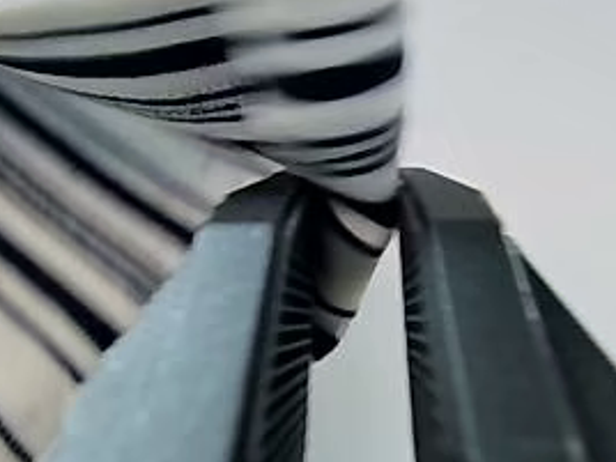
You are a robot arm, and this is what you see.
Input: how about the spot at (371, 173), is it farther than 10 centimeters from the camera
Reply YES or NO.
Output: NO
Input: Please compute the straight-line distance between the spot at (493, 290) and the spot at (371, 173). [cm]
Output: 2.2 centimeters
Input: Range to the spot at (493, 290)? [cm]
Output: 6.8 centimeters
